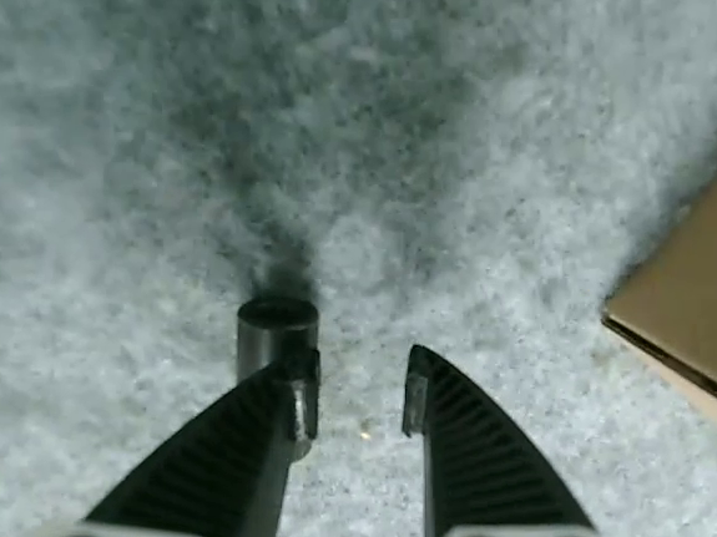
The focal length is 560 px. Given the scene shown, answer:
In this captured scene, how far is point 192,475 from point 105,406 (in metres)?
0.047

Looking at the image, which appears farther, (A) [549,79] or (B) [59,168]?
(A) [549,79]

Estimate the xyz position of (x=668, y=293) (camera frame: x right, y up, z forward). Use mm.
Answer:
(77, -6, 140)

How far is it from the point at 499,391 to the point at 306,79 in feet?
0.313

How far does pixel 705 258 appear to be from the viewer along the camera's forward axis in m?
0.137

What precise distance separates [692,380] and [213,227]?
0.360ft

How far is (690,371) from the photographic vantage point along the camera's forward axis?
0.417 ft

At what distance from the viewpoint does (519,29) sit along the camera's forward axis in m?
0.121

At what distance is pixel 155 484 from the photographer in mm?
84

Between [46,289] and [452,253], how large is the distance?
0.287 feet

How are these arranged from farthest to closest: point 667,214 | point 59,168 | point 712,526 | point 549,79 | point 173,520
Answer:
point 712,526 → point 667,214 → point 549,79 → point 59,168 → point 173,520

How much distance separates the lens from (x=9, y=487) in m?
0.124

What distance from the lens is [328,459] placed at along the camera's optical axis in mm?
145

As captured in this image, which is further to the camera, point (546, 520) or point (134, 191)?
point (134, 191)

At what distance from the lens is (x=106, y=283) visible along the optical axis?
0.115 m

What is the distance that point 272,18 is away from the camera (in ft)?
0.350

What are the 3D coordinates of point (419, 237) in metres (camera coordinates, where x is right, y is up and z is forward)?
(0.014, 0.007, 0.131)

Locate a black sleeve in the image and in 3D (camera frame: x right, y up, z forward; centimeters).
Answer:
(277, 332), at (-1.6, -1.2, 10.9)
